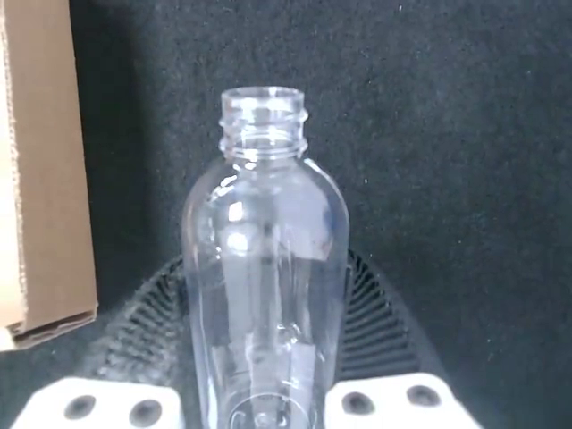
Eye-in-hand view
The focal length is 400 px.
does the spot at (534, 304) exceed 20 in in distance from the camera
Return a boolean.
false
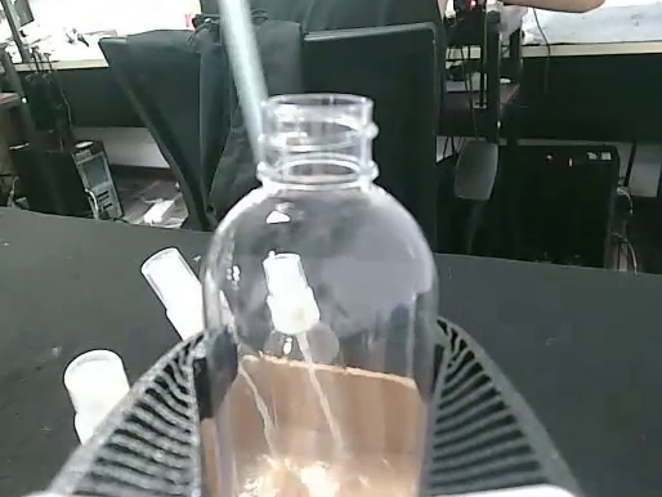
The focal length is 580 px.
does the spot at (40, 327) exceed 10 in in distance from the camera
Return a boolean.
true
